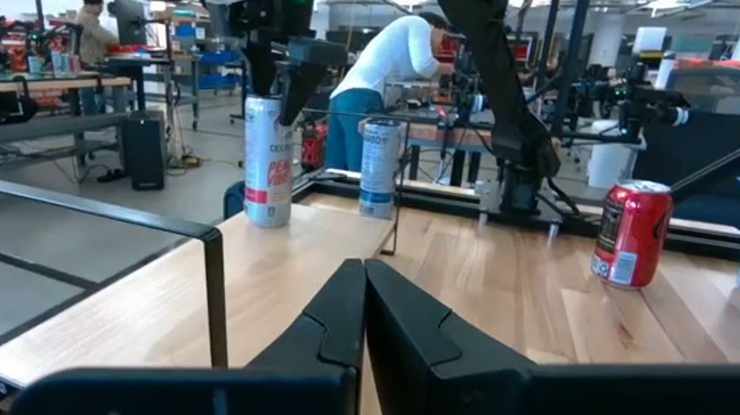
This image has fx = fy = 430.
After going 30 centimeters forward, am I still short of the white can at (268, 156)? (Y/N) Y
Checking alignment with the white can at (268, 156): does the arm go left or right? Left
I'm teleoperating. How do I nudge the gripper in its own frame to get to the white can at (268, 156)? Left: 8.0 centimeters; down: 6.3 centimeters; forward: 39.9 centimeters
